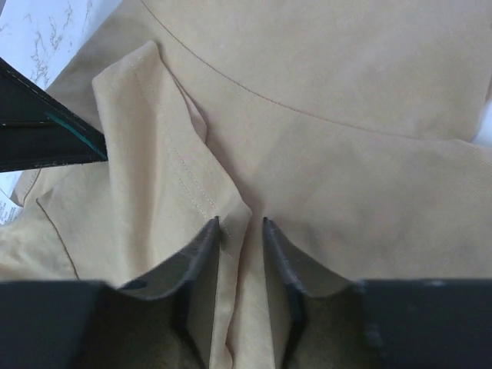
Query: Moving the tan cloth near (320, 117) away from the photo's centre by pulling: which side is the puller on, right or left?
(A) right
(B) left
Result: (A)
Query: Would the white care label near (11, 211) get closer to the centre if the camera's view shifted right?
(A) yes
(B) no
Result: (B)
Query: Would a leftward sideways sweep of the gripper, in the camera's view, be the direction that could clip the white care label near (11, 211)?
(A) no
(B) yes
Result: (B)
